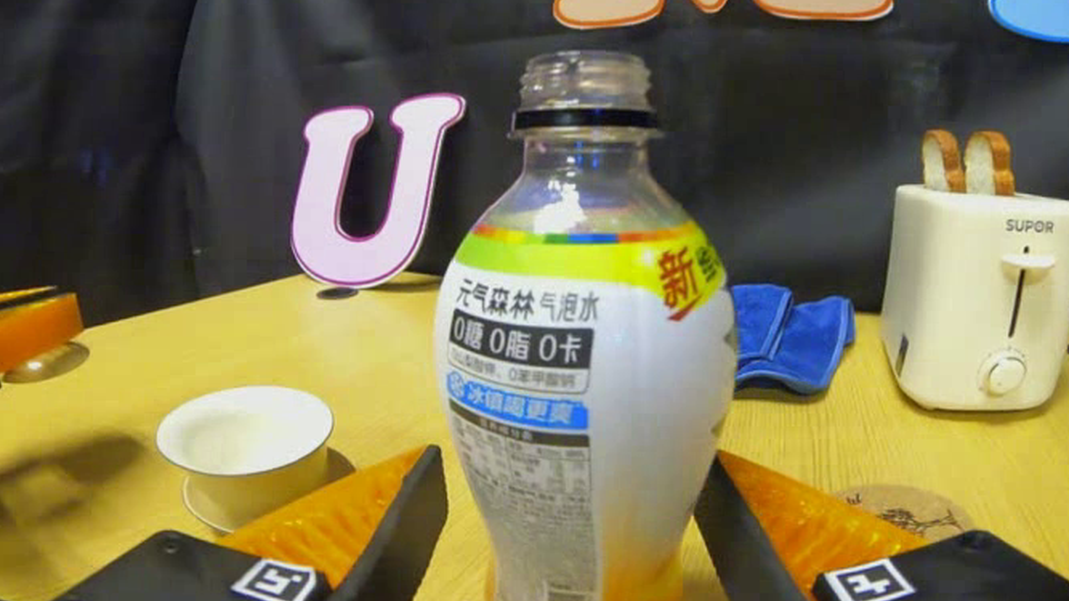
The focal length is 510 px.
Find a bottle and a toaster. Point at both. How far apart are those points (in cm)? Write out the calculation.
Bottle: at (587, 382), depth ≈ 8.3 cm
Toaster: at (986, 294), depth ≈ 24.9 cm
Offset in the image plane ≈ 25.7 cm
Depth offset = 24.9 - 8.3 = 16.6 cm
Distance = √(offset in the image plane² + depth offset²) = √(25.7² + 16.6²) = 30.6 cm
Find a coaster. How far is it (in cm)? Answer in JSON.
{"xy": [899, 510], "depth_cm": 18.3}
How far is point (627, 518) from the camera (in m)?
0.09
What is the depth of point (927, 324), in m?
0.29
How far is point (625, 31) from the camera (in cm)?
53.5
